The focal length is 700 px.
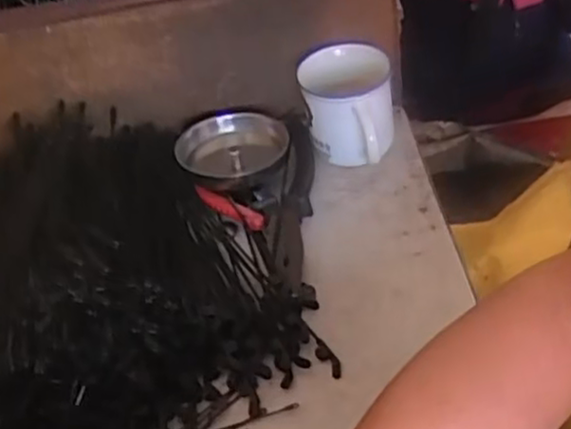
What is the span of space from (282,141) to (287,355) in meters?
0.195

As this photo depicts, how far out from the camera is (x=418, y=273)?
1.422 ft

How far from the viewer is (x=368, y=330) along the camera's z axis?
410 millimetres

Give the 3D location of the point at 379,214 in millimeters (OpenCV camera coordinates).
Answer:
(65, 1, 482)

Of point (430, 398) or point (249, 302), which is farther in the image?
point (249, 302)

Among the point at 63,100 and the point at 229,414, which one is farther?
the point at 63,100

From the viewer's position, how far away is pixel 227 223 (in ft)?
1.615

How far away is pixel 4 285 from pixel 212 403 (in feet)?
0.439

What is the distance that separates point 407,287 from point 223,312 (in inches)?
4.42

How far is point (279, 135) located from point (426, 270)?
0.167 m

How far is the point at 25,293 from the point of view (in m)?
0.409

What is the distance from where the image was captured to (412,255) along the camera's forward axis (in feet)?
1.470

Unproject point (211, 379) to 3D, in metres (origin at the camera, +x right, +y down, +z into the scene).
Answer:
(-0.041, 0.095, 0.402)

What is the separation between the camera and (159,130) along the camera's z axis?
574 mm

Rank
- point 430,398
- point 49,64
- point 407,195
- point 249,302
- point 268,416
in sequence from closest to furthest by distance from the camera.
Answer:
1. point 430,398
2. point 268,416
3. point 249,302
4. point 407,195
5. point 49,64

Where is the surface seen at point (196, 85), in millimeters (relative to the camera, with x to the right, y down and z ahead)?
(-63, -92, 548)

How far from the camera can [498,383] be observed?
284 mm

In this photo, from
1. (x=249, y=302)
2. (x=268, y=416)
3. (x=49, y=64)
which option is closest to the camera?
(x=268, y=416)

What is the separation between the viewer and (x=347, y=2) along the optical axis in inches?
20.63

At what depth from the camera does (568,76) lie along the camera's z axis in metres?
0.961

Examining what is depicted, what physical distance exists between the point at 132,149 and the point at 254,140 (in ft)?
0.291

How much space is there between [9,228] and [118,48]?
0.488 ft

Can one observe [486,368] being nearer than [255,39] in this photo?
Yes
